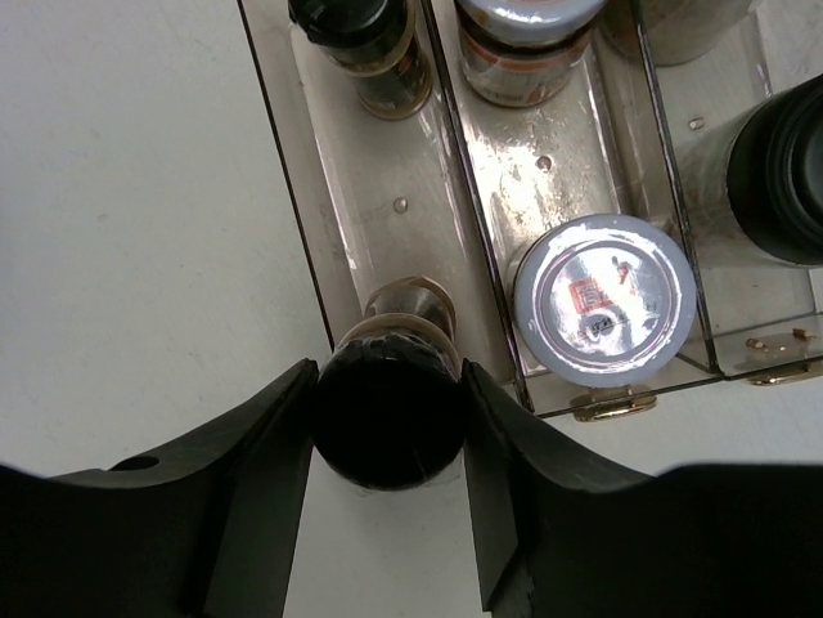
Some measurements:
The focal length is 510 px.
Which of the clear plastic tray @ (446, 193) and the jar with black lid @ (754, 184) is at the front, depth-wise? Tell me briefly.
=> The jar with black lid is the nearer one.
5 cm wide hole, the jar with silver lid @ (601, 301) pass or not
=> no
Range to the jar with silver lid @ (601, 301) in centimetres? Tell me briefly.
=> Approximately 17.5 cm.
